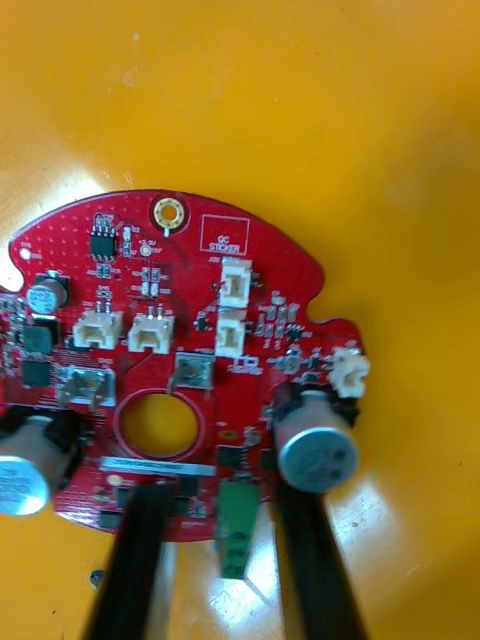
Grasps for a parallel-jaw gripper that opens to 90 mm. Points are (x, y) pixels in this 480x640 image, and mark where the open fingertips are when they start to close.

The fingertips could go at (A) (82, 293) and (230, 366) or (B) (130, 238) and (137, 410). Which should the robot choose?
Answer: B

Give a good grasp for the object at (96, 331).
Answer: [[122, 259], [137, 390]]

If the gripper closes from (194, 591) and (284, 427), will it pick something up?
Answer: No

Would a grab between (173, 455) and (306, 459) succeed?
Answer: No

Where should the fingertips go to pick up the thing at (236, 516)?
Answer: [[173, 514], [297, 520]]

